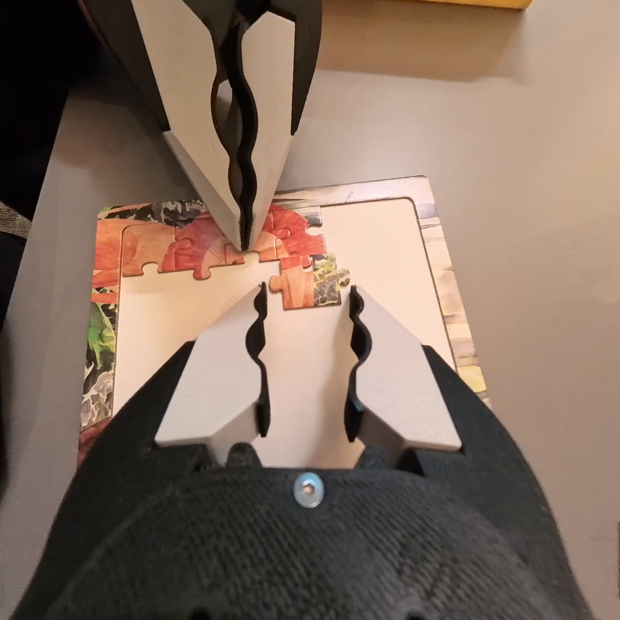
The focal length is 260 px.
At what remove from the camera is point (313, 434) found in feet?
0.449

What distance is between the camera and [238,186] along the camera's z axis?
0.174 meters

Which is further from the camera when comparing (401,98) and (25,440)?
(401,98)

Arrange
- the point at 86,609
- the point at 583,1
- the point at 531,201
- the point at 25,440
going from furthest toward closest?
the point at 583,1 > the point at 531,201 > the point at 25,440 > the point at 86,609

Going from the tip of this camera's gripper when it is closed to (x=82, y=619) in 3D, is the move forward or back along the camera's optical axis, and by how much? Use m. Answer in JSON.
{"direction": "back", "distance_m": 0.116}

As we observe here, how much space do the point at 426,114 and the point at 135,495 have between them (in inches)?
10.10

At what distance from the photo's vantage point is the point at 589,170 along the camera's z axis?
17.8 centimetres

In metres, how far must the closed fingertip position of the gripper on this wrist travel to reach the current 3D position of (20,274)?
0.177

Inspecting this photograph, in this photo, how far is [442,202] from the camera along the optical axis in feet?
0.564

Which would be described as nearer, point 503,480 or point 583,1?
point 503,480

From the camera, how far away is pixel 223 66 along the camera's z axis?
5.43 inches

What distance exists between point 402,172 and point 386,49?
116mm

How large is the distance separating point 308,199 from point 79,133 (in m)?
0.172

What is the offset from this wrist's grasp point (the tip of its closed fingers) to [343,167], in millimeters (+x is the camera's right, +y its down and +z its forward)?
(23, -84, 27)

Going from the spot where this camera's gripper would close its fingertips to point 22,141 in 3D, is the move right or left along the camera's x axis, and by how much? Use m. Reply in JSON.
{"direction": "left", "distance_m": 0.216}

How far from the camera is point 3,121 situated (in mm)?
183

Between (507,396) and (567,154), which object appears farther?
(567,154)

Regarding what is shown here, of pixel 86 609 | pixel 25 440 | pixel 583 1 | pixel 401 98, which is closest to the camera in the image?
pixel 86 609

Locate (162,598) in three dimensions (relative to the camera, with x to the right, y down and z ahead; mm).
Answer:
(-22, 42, 38)

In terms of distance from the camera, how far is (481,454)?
0.060m

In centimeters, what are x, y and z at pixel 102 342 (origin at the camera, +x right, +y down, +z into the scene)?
(-11.8, 1.9, 14.9)

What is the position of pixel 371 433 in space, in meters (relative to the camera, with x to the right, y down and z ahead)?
(0.017, 0.033, 0.071)

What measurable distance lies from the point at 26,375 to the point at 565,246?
12.89 inches

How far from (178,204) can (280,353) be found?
0.393ft

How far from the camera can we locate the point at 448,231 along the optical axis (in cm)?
16.7

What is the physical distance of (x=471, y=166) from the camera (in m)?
0.179
